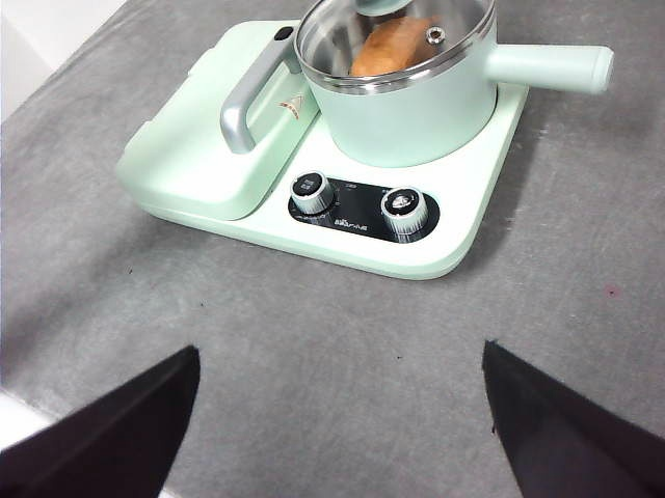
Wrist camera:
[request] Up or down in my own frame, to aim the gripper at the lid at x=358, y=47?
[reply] up
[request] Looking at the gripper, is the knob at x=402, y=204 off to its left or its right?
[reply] right
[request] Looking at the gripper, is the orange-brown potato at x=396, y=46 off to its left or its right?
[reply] right
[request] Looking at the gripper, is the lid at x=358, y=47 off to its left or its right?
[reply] right
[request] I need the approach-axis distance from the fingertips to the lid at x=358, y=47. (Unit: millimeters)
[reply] 323mm
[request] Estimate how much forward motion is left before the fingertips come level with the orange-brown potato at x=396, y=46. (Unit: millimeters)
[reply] 282mm
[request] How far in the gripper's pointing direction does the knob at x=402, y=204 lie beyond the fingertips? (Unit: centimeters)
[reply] 23.8cm
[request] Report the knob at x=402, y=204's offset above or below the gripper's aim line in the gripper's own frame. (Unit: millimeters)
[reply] down by 26mm
